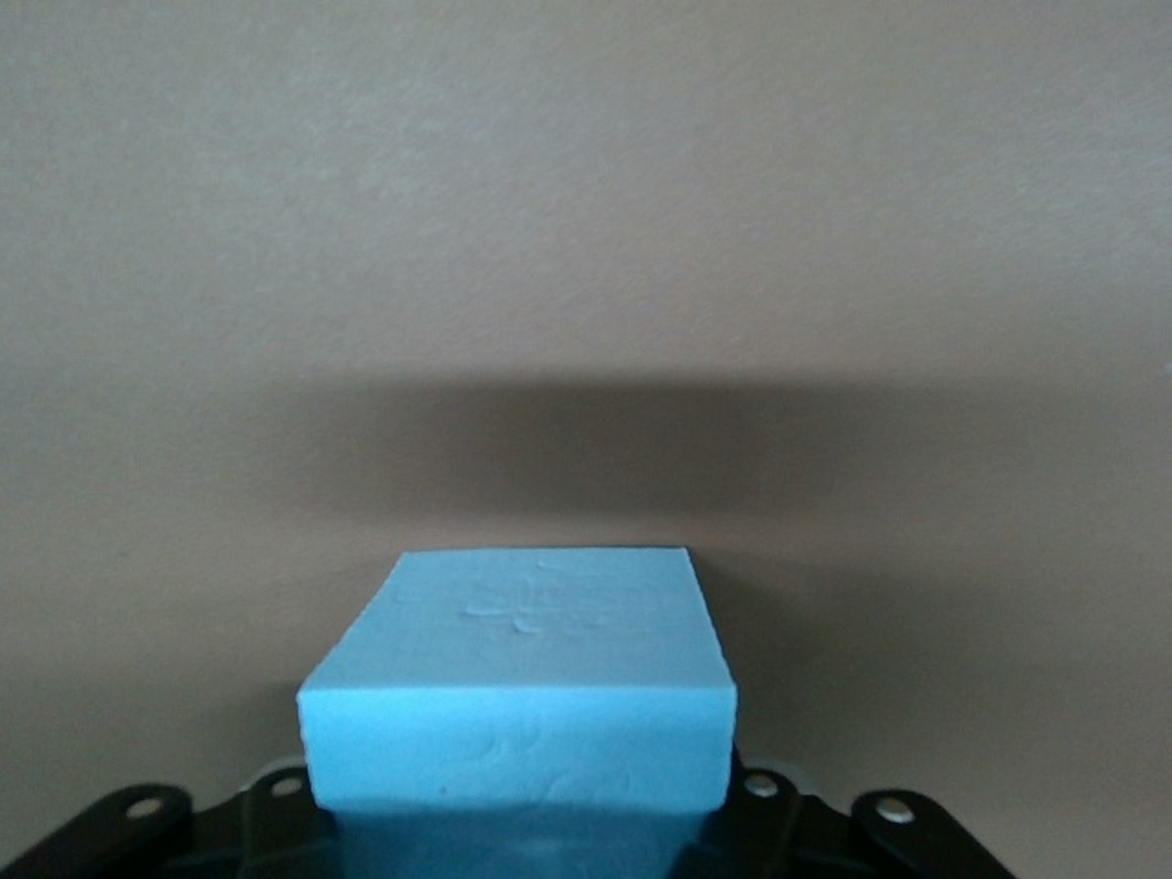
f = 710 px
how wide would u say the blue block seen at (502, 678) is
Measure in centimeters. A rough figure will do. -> Probably around 6 cm.
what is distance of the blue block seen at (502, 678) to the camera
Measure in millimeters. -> 100 mm from the camera.
